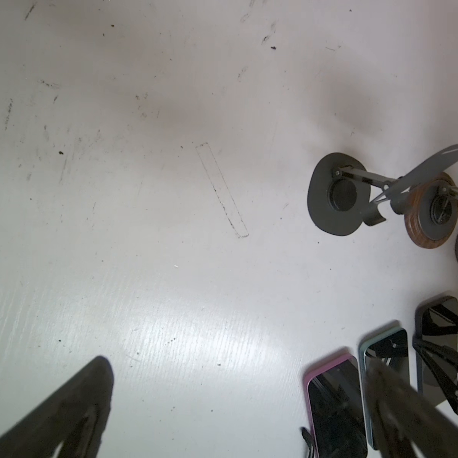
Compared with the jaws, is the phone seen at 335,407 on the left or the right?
right

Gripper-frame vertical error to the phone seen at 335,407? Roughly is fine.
9 in down

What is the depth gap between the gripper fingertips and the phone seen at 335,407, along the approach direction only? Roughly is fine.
4 in

